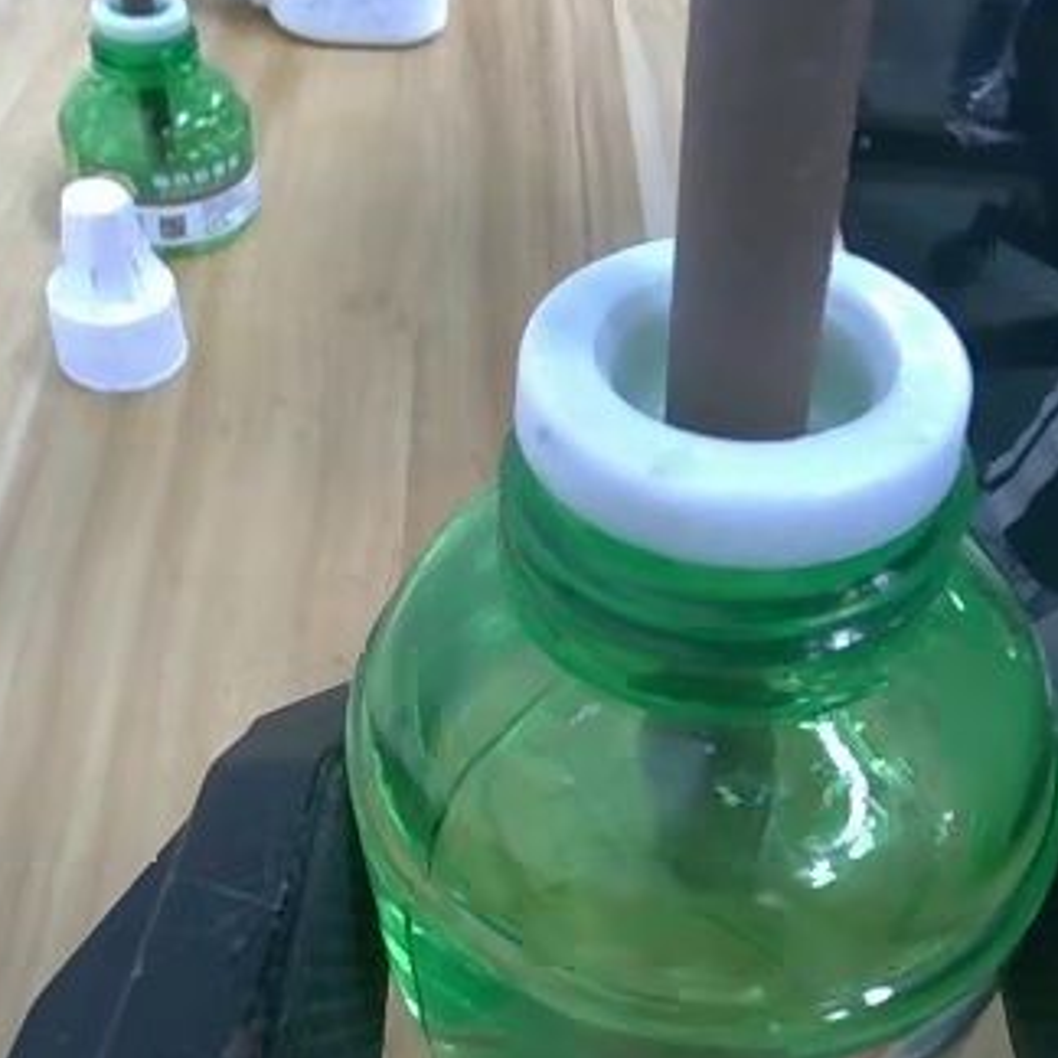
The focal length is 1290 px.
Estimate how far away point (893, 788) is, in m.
0.070
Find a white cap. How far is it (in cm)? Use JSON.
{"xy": [112, 305], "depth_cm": 24.3}
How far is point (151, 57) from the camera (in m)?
0.262
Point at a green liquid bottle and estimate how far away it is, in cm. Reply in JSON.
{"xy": [151, 119], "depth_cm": 26.9}
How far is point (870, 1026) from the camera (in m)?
0.071
